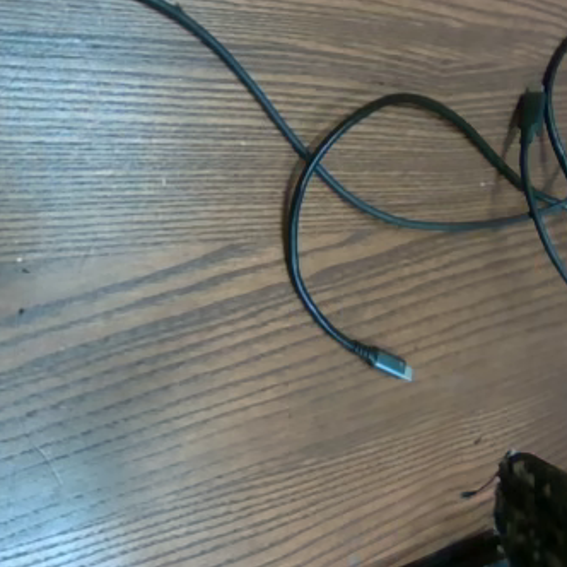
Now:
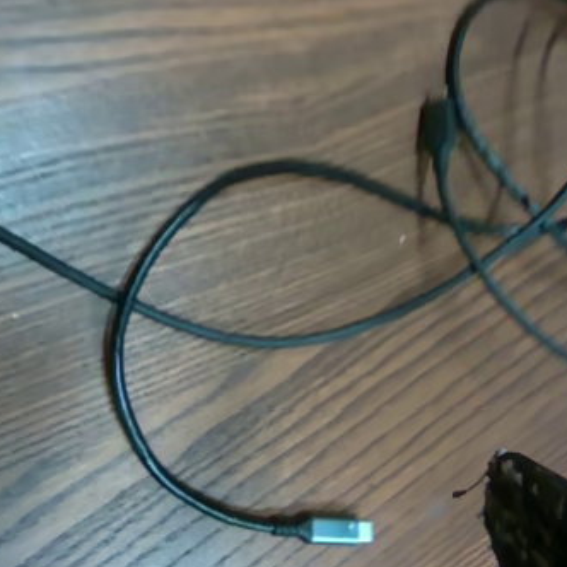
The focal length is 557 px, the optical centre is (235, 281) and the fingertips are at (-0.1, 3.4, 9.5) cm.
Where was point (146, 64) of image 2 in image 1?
[361, 2]
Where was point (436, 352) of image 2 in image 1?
[482, 272]
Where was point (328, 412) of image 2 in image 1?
[404, 285]
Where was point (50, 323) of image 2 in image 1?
[261, 156]
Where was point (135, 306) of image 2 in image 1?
[316, 166]
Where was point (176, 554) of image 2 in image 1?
[289, 341]
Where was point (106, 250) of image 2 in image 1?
[305, 121]
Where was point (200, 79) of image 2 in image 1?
[391, 25]
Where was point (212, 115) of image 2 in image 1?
[391, 53]
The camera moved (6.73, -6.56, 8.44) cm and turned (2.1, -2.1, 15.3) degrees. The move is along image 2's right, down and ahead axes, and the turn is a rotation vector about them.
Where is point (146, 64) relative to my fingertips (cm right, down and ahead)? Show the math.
In image 1: (361, 2)
Lens distortion: small
Corrected for the turn = (361, 2) rotated by (-2.1, 2.1, -15.3) degrees = (305, 0)
Disparity in x = 305 − 146 = 159 px
Pixels from centre = 305 − 235 = 70 px
Depth = (focal length × move right − pixels from centre × move ahead) / disparity = (557 × 6.73 − 70 × 8.44) / 159 = (3748.61 − 590.8) / 159 = 3157.81 / 159 = 19.9 cm
Right of the camera = (x − centre x) × depth / focal length = (146 − 235) × 19.9 / 557 = -3.2 cm
Down from the camera = (y − centre y) × depth / focal length = (64 − 281) × 19.9 / 557 = -7.8 cm
From the fingertips = (right, down, depth) − fingertips = (-3.2, -7.8, 19.9) − (-0.1, 3.4, 9.5) = (-3.1, -11.2, 10.4) cm
Would the fingertips close on that exact spot? no
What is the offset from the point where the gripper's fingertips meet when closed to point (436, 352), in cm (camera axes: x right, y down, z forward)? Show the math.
In image 1: (482, 272)
Lens distortion: small
Corrected for the turn = (482, 272) rotated by (-2.1, 2.1, -15.3) degrees = (497, 224)
Disparity in y = 224 − 352 = -128 px
Pixels from centre = 224 − 281 = -57 px
Depth = (focal length × move down − pixels from centre × move ahead) / disparity = (557 × (-6.56) − (-57) × 8.44) / (-128) = (-3653.92 − (-481.08)) / (-128) = -3172.84 / (-128) = 24.8 cm
Right of the camera = (x − centre x) × depth / focal length = (436 − 235) × 24.8 / 557 = 8.9 cm
Down from the camera = (y − centre y) × depth / focal length = (352 − 281) × 24.8 / 557 = 3.2 cm
From the fingertips = (right, down, depth) − fingertips = (8.9, 3.2, 24.8) − (-0.1, 3.4, 9.5) = (9.0, -0.2, 15.3) cm
Would the fingertips close on that exact spot? no
